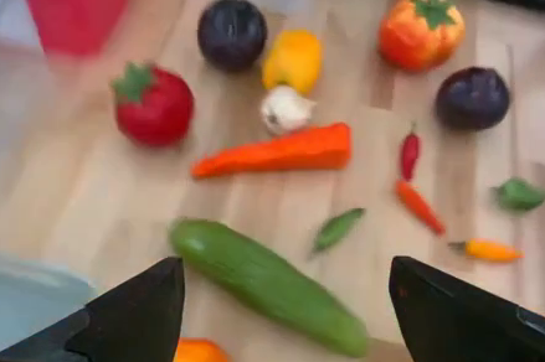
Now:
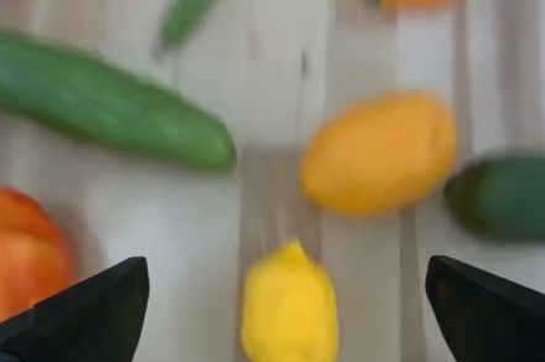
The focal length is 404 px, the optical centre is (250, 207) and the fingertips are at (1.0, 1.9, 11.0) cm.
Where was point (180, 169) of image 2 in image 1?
[318, 345]
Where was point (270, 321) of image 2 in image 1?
out of view
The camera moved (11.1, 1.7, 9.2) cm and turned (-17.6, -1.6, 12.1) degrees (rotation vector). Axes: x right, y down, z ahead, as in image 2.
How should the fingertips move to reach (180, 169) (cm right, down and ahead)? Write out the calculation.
In image 1: (318, 345)
Lens distortion: small
Without the rotation = (318, 345) rotated by (17.6, 1.6, -12.1) degrees = (340, 200)
Parallax in x = 340 - 180 = 160 px
Pixels from centre = 340 - 250 = 90 px
Depth = (focal length * move right - pixels from centre * move ahead) / parallax = (404 * 11.1 - 90 * 9.2) / 160 = (4484.4 - 828) / 160 = 3656.4 / 160 = 22.9 cm
Right of the camera = (x - centre x) * depth / focal length = (180 - 250) * 22.9 / 404 = -4.0 cm
Down from the camera = (y - centre y) * depth / focal length = (169 - 207) * 22.9 / 404 = -2.2 cm
From the fingertips = (right, down, depth) - fingertips = (-4.0, -2.2, 22.9) - (1.0, 1.9, 11.0) = (-5.0, -4.1, 11.9) cm
If I closed now, would that point be between the fingertips? no
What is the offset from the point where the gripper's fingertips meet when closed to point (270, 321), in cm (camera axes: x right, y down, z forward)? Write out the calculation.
In image 1: out of view, so can't triangulate
Depth by eye ≈ 16.8 cm
Right of the camera = (x - centre x) * depth / focal length = (270 - 250) * 16.8 / 404 = 0.8 cm
Down from the camera = (y - centre y) * depth / focal length = (321 - 207) * 16.8 / 404 = 4.7 cm
From the fingertips = (right, down, depth) - fingertips = (0.8, 4.7, 16.8) - (1.0, 1.9, 11.0) = (-0.2, 2.8, 5.8) cm
If I closed now, would that point be between the fingertips? no
